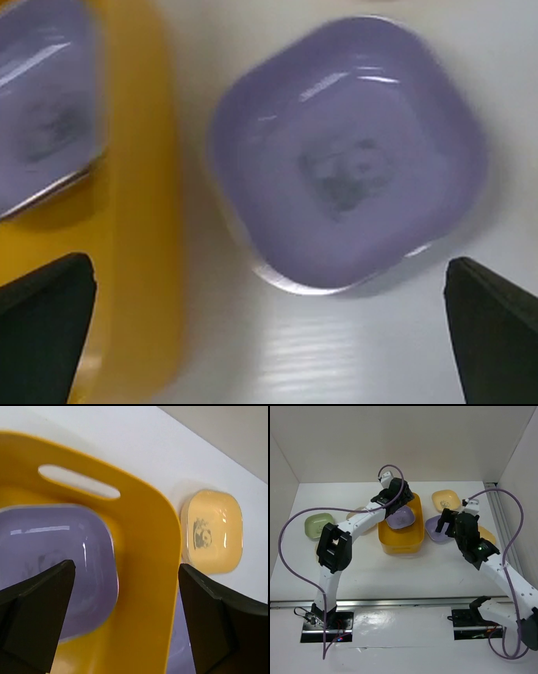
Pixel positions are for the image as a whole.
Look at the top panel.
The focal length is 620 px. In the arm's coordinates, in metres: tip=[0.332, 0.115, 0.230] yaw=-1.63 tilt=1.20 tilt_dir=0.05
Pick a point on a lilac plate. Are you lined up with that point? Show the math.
Lilac plate: pixel (343, 152)
Going straight down, the gripper lands at: (385, 337)
Offset right in the image ≈ -0.019 m
Offset up in the image ≈ 0.109 m
Image right, in the arm's axes = (cos(yaw), sin(yaw)) = (cos(-1.63), sin(-1.63)) = (-0.059, -0.998)
Image up, in the arm's axes = (-sin(yaw), cos(yaw)) = (0.998, -0.059)
Move = offset right · image right + offset up · image up = -0.019 · (-0.059, -0.998) + 0.109 · (0.998, -0.059) = (0.110, 0.013) m
Goal = tip + move = (0.332, 0.115) + (0.110, 0.013) = (0.442, 0.128) m
Length of the move = √(0.110² + 0.013²) = 0.111 m
Lined up (within 0.02 m)? 0.111 ≥ 0.02, so no
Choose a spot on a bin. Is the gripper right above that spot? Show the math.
Bin: pixel (140, 165)
Going straight down, the gripper lands at: (385, 337)
Offset right in the image ≈ -0.111 m
Offset up in the image ≈ 0.083 m
Image right, in the arm's axes = (cos(yaw), sin(yaw)) = (cos(-1.63), sin(-1.63)) = (-0.059, -0.998)
Image up, in the arm's axes = (-sin(yaw), cos(yaw)) = (0.998, -0.059)
Move = offset right · image right + offset up · image up = -0.111 · (-0.059, -0.998) + 0.083 · (0.998, -0.059) = (0.089, 0.106) m
Goal = tip + move = (0.332, 0.115) + (0.089, 0.106) = (0.421, 0.221) m
Length of the move = √(0.089² + 0.106²) = 0.138 m
Lined up (within 0.02 m)? 0.138 ≥ 0.02, so no
